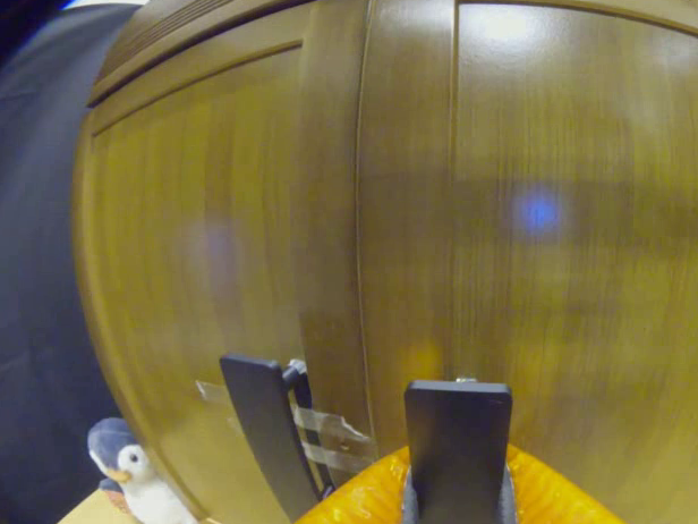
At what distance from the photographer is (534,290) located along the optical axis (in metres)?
0.11

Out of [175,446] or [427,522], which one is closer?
[427,522]

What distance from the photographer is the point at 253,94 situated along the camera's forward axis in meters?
0.15

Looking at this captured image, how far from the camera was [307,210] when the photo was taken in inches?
5.83

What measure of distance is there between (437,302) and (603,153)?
8.4cm

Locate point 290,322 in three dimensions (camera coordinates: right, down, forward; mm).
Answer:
(-27, 29, 159)

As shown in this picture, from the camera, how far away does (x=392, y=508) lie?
0.08 m

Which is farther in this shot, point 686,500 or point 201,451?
point 201,451

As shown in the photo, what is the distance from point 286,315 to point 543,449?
13.2 cm

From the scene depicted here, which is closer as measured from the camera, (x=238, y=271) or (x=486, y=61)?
(x=486, y=61)

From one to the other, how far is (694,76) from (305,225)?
17.0 centimetres

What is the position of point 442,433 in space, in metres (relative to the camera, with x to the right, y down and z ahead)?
(0.025, 0.056, 0.091)

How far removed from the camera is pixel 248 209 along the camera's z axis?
162 mm

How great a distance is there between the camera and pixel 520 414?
120 millimetres

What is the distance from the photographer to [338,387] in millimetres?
153

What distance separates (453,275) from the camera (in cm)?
12.2

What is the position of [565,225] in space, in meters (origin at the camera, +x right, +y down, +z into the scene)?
(0.070, -0.016, 0.103)

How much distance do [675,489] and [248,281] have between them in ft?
0.81

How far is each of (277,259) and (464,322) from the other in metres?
0.09

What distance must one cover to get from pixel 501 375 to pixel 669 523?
0.17 m

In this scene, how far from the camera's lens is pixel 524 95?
10.3 cm
